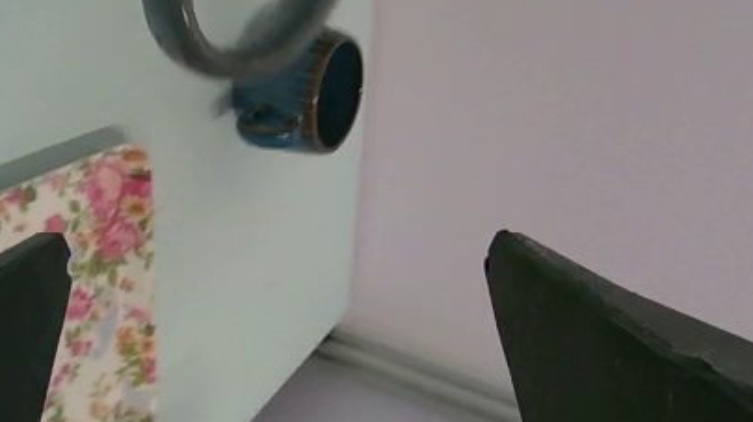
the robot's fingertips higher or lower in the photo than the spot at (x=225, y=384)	Higher.
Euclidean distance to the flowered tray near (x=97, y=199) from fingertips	243 millimetres.
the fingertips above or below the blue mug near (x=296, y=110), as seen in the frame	Below.
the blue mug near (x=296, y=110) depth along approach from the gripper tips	220 millimetres.
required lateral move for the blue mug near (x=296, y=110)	Right.
